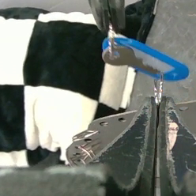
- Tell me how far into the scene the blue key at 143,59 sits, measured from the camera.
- Around 6.0 inches
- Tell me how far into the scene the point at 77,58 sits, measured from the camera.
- Around 26.1 inches
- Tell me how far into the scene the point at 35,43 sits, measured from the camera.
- Around 26.7 inches
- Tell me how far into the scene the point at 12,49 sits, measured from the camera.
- Around 26.7 inches
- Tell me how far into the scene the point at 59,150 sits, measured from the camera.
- Around 27.7 inches
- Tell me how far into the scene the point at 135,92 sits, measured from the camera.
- Around 27.6 inches
